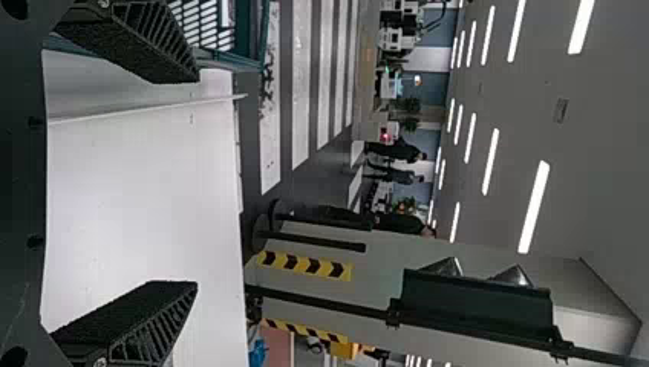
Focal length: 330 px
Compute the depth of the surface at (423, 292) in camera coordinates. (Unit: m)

About 1.74 metres.

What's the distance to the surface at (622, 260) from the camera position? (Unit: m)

About 2.37 metres.

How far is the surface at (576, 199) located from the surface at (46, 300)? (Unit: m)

About 3.80 metres.

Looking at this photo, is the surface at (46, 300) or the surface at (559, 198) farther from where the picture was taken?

The surface at (559, 198).

